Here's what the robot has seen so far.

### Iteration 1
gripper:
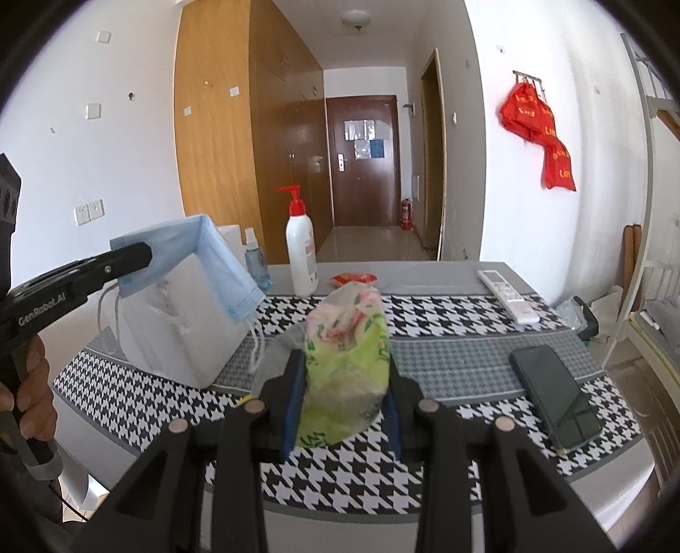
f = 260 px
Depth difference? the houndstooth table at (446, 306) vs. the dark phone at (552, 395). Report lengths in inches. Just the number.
8
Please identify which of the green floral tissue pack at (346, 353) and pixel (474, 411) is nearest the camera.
green floral tissue pack at (346, 353)
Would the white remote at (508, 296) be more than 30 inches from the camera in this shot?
No.

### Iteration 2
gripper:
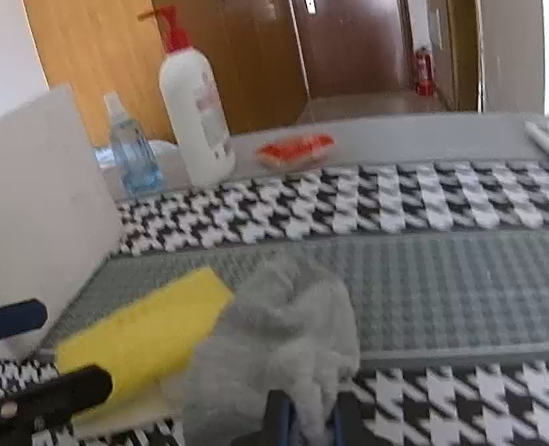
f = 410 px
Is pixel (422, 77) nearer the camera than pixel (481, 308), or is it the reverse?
pixel (481, 308)

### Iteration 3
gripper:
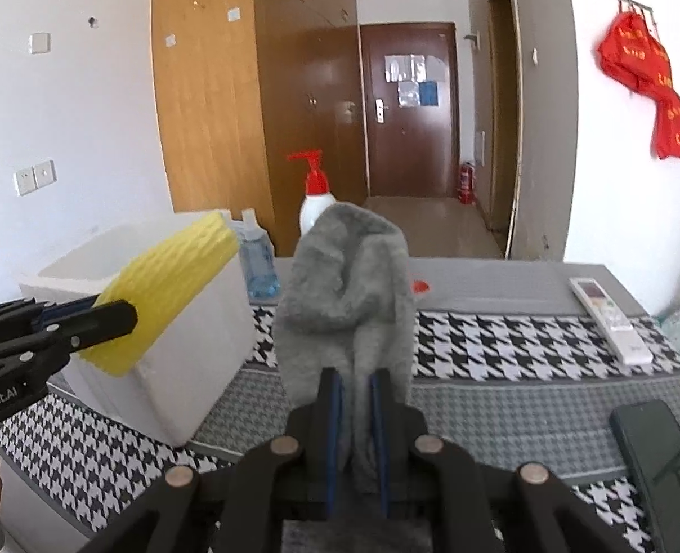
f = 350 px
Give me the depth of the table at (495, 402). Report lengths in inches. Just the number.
11
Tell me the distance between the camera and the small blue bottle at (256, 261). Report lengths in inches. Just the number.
19
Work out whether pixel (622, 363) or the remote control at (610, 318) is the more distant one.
remote control at (610, 318)

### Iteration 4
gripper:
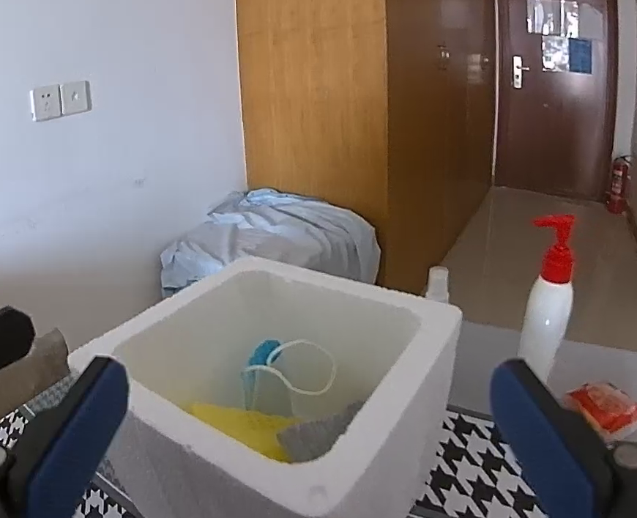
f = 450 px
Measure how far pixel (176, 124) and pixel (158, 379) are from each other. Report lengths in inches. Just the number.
49

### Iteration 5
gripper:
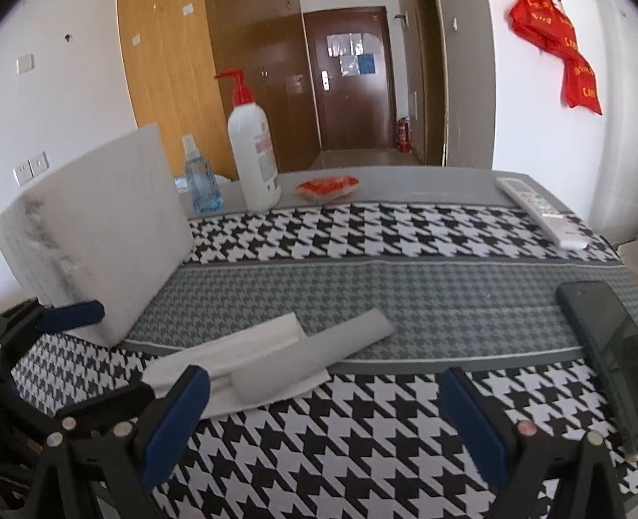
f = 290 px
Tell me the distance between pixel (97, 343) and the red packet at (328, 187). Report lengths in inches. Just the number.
13
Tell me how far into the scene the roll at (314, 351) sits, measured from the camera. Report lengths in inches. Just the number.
7
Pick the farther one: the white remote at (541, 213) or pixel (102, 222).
white remote at (541, 213)
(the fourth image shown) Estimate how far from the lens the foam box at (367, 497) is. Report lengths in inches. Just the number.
7
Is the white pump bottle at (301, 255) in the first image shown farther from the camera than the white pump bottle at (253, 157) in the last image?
Yes.
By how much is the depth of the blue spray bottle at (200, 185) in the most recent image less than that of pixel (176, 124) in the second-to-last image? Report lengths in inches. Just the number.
38
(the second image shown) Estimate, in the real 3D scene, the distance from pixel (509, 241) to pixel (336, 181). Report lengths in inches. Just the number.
7
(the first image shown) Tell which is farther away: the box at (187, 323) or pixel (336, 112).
pixel (336, 112)
